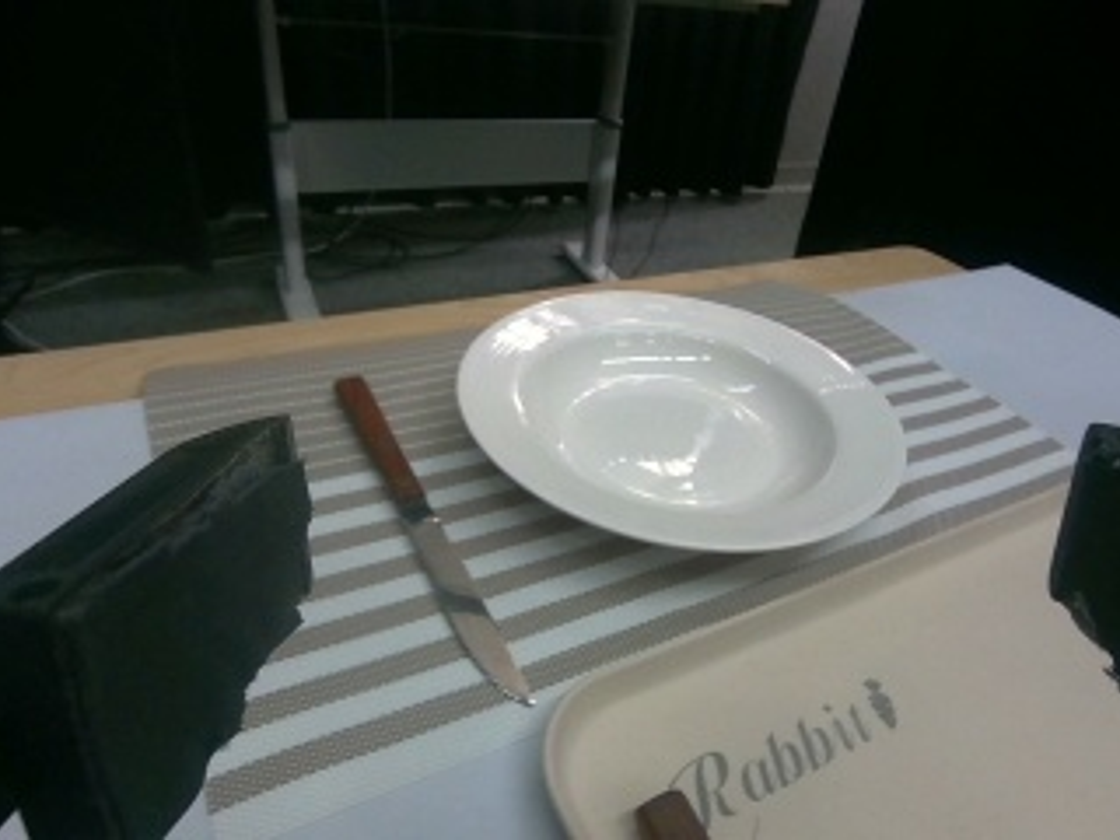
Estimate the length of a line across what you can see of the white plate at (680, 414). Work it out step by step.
Actual size ≈ 20.6 cm
Edges: (459, 366), (900, 477)
Size in the image = √((900 - 459)² + (477 - 366)²) = 455 px
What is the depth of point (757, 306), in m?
0.557
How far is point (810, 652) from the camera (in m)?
0.287
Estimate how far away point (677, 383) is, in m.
0.424
